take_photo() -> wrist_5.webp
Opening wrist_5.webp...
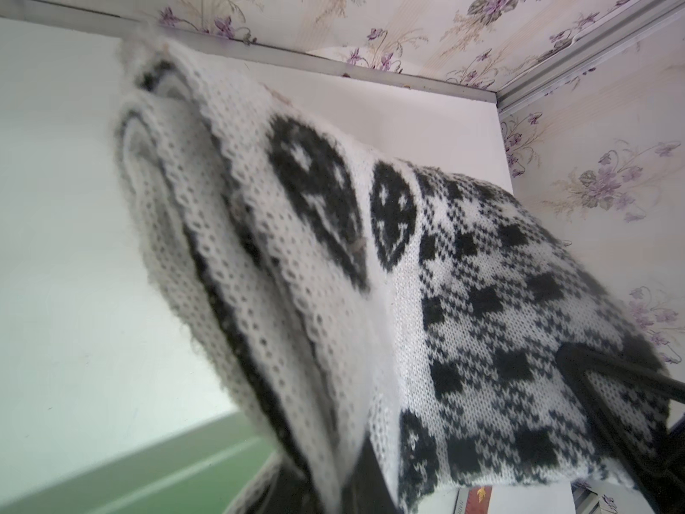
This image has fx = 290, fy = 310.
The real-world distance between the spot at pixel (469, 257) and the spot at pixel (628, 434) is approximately 131 mm.
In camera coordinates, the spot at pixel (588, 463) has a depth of 178 mm.
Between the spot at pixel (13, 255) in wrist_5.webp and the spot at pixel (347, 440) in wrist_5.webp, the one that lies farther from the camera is the spot at pixel (13, 255) in wrist_5.webp.
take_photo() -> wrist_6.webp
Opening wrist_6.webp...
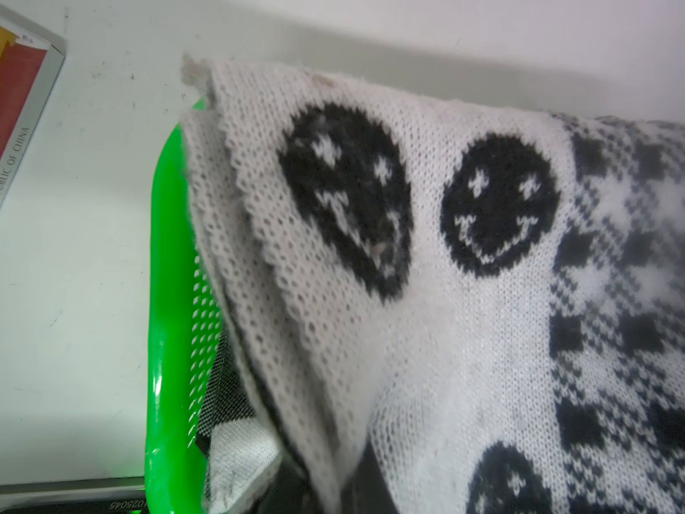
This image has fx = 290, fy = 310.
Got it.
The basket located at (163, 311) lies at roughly 153 mm from the camera.
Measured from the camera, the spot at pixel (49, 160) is 199 mm away.
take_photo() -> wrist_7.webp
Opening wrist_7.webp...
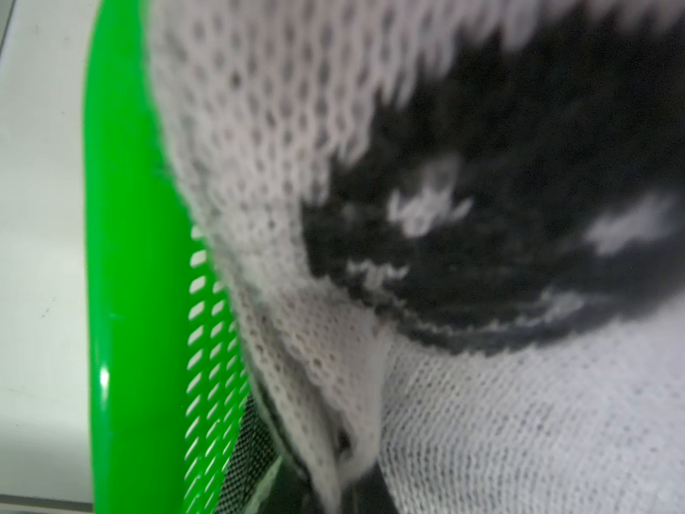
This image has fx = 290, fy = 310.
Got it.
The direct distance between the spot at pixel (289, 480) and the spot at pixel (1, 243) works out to 198 mm.
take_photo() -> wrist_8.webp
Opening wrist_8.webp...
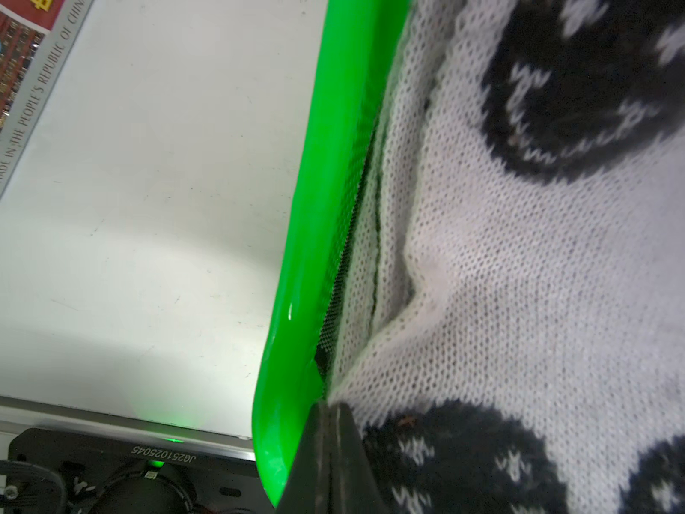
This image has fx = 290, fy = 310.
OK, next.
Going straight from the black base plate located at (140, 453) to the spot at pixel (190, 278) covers 124 mm.
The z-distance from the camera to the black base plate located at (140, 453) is 202 mm.
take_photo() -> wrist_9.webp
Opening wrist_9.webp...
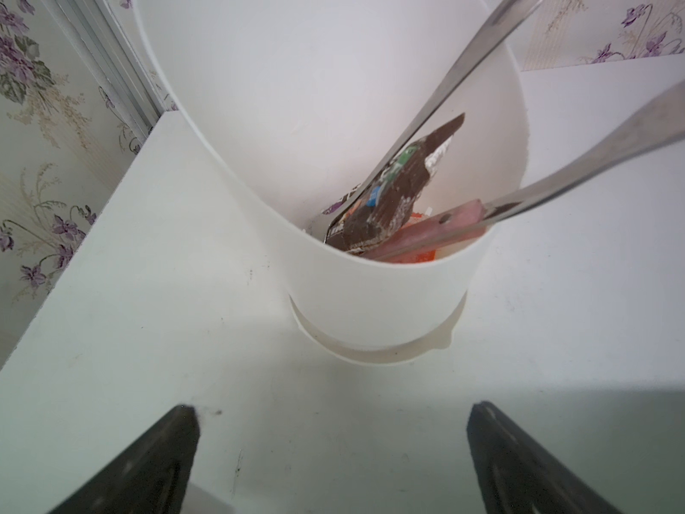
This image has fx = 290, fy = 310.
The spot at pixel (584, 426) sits 146 mm from the camera.
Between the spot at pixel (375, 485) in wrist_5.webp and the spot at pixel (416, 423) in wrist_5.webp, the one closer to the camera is the spot at pixel (375, 485) in wrist_5.webp.
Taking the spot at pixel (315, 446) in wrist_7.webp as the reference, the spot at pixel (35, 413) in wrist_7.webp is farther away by 106 mm.
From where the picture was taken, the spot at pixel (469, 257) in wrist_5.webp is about 218 mm away.
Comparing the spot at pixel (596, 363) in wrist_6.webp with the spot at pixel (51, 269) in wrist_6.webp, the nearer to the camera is the spot at pixel (596, 363) in wrist_6.webp.
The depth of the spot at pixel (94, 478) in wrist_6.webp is 228 mm.
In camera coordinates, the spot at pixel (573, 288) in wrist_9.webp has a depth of 186 mm.
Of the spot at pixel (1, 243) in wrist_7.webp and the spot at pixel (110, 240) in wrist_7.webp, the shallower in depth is the spot at pixel (110, 240) in wrist_7.webp.
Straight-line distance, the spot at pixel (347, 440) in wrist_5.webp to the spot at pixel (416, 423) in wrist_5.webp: 153 mm.
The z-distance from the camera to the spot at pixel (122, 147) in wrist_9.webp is 372 mm.
